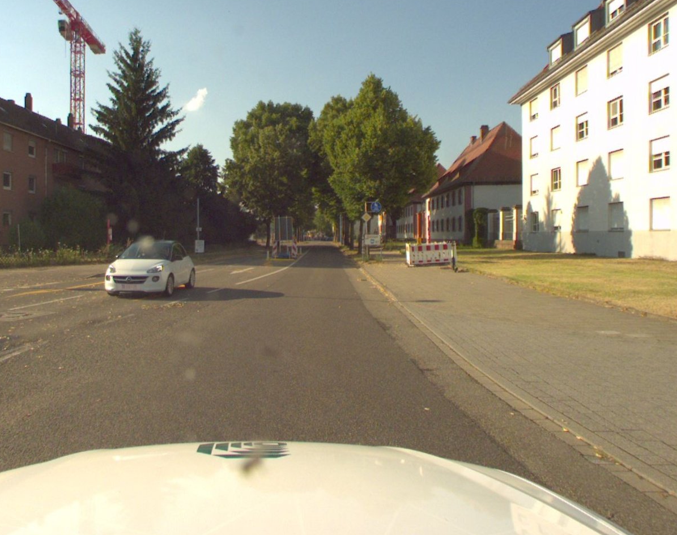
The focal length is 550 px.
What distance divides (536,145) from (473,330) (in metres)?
36.4

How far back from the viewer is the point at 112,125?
40.8 metres

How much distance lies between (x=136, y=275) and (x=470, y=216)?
5062cm

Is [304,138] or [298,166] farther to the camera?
[304,138]

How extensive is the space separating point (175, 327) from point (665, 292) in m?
11.6

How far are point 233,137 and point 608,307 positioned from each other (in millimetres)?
58754

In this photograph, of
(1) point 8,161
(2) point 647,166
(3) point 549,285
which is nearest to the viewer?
(3) point 549,285

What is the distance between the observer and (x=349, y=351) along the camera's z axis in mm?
7740

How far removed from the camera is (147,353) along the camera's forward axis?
6.94m

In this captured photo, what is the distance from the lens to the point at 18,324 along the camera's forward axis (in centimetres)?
904

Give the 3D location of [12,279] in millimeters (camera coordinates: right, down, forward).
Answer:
(-11720, 496, 17982)

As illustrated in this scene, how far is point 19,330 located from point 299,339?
474cm

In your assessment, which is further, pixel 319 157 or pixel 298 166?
pixel 319 157

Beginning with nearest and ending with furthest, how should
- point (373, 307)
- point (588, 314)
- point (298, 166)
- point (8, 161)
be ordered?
1. point (588, 314)
2. point (373, 307)
3. point (8, 161)
4. point (298, 166)

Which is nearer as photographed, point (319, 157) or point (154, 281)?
point (154, 281)

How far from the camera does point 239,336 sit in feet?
27.7

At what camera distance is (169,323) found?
953 centimetres

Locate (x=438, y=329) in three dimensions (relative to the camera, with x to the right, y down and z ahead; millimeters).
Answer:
(1590, 1023, 9942)

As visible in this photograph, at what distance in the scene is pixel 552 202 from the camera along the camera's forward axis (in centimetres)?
4006

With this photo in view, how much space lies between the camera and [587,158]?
35079mm

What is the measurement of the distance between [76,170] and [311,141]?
86.3 feet

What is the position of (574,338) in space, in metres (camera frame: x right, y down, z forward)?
(3.39, 1.02, 9.12)

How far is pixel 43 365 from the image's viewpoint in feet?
20.0
